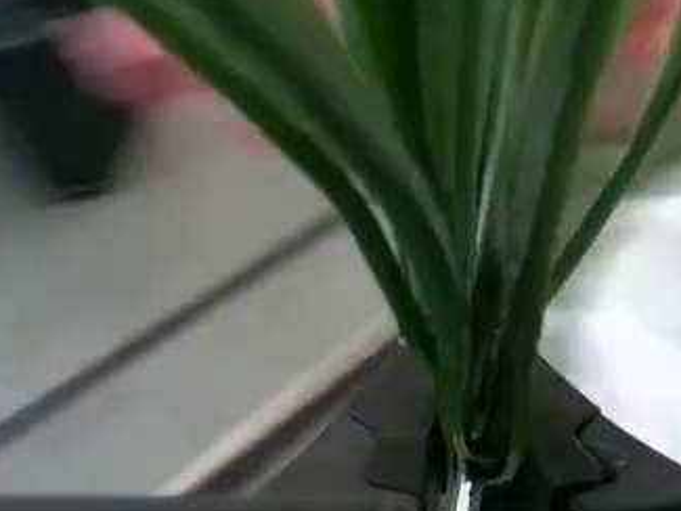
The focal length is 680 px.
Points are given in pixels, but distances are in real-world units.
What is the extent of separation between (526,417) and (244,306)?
6.013ft

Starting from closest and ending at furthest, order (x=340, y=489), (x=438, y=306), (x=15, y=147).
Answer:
1. (x=340, y=489)
2. (x=438, y=306)
3. (x=15, y=147)

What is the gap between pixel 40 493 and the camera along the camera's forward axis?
1552 millimetres

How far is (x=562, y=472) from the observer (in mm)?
61

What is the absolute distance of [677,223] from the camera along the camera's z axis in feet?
1.947

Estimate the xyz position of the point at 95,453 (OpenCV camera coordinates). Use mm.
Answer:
(-557, 453, 1602)

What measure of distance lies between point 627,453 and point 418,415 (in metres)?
0.022

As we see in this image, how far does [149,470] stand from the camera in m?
1.541

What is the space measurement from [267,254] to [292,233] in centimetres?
10.6

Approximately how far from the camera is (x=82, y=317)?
1.966 meters

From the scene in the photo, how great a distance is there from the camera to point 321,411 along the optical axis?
0.515m

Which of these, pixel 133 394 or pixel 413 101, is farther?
pixel 133 394

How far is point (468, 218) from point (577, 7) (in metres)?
0.026

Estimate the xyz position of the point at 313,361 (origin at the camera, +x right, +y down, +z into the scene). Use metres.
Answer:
(-0.063, 0.261, 1.696)

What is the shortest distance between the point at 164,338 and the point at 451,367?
183.2 cm

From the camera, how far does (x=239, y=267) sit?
2006 millimetres

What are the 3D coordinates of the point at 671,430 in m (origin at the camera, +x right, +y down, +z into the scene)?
(0.228, 0.120, 0.453)

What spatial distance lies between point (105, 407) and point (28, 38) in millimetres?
1308

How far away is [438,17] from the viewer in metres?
0.071

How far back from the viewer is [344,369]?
1.744 feet

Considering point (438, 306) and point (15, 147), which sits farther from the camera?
point (15, 147)

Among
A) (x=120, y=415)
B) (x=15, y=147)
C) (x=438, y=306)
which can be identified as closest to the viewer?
(x=438, y=306)

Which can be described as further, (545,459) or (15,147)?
(15,147)
